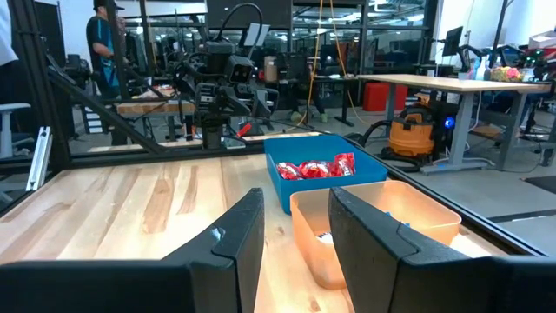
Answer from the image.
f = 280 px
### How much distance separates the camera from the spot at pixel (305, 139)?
68 cm

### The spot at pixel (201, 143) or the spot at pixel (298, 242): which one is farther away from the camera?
the spot at pixel (201, 143)

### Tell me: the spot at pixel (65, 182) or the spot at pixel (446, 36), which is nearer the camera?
the spot at pixel (65, 182)

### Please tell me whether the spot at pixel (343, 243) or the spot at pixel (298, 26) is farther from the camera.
the spot at pixel (298, 26)

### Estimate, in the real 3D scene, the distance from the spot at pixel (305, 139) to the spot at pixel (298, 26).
393 cm

